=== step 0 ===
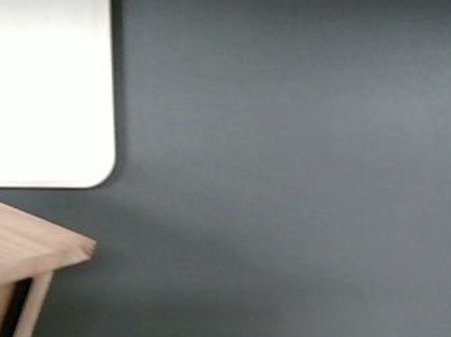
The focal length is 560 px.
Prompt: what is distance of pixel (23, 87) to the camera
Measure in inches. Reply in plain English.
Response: The depth of pixel (23, 87) is 25.3 inches.

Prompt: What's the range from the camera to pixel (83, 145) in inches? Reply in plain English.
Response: The image puts pixel (83, 145) at a depth of 24.8 inches.

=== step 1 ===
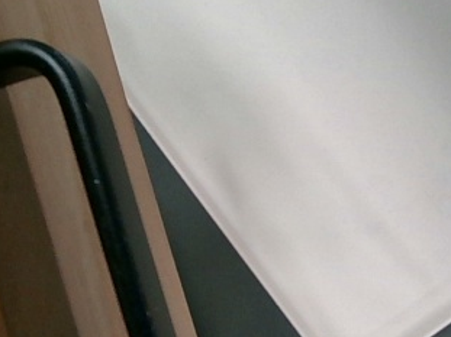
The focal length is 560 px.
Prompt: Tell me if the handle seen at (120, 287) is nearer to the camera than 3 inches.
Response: No

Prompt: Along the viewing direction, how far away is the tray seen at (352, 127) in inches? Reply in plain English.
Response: The range from the camera to the tray seen at (352, 127) is 15.2 inches.

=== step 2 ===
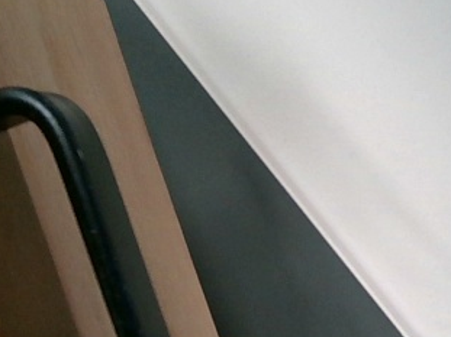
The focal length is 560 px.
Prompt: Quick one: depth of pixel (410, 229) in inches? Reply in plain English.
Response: In camera coordinates, pixel (410, 229) has a depth of 14.5 inches.

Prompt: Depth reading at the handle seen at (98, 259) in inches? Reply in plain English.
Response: From the viewpoint of this photo, the handle seen at (98, 259) is 6.1 inches away.

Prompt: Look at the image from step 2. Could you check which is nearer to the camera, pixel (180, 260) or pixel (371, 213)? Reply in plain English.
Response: Looking at pixel (180, 260) and pixel (371, 213), what sits nearer the lens is pixel (180, 260).

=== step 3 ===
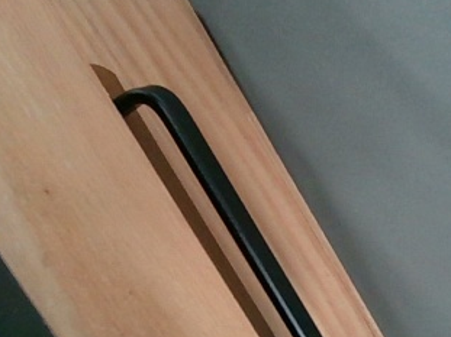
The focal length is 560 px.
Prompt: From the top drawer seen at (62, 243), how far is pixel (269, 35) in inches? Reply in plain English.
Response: The 3D distance between the top drawer seen at (62, 243) and pixel (269, 35) comes to 9.5 inches.

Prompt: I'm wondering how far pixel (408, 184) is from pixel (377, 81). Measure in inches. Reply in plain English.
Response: Straight-line distance, pixel (377, 81) to pixel (408, 184): 2.7 inches.

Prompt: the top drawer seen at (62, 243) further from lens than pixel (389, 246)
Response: No

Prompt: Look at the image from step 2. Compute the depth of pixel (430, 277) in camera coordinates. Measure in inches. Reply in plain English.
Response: In camera coordinates, pixel (430, 277) has a depth of 14.4 inches.

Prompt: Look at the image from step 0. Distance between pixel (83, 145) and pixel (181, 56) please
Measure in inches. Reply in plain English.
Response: The distance of pixel (83, 145) from pixel (181, 56) is about 5.6 inches.

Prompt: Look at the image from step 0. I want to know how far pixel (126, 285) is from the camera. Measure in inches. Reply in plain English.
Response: Measured from the camera, pixel (126, 285) is 24.6 inches away.

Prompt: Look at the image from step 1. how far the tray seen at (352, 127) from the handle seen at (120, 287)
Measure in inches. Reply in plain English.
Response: The real-world distance between the tray seen at (352, 127) and the handle seen at (120, 287) is approximately 10.6 inches.

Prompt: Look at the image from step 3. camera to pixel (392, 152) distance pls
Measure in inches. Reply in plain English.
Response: Pixel (392, 152) is at a depth of 13.7 inches.

